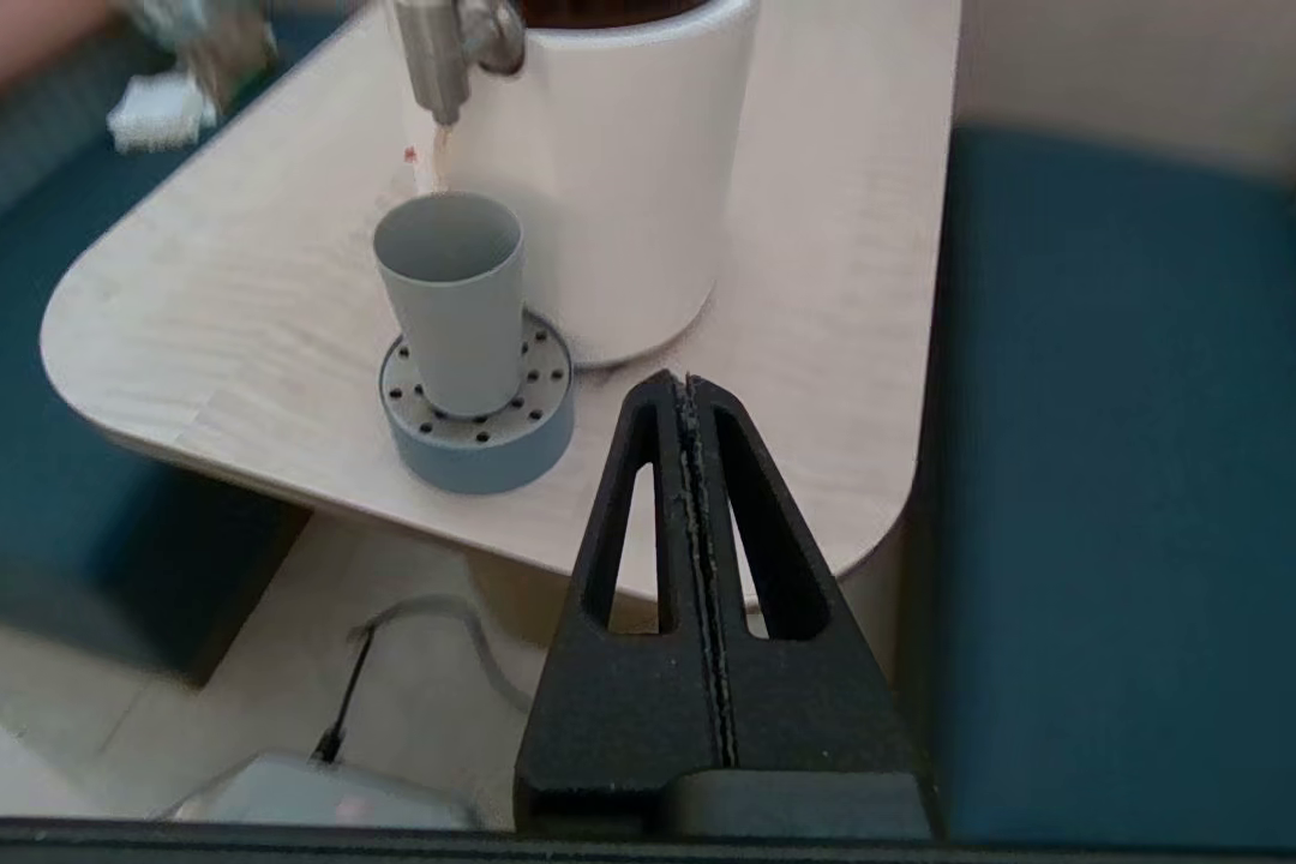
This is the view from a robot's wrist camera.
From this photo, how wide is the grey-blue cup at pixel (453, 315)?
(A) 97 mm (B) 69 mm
B
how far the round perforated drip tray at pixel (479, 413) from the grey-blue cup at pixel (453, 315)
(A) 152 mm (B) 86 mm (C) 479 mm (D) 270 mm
B
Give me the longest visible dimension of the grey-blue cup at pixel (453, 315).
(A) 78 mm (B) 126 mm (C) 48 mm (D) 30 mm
B
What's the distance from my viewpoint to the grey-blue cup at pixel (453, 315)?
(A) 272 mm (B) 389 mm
B
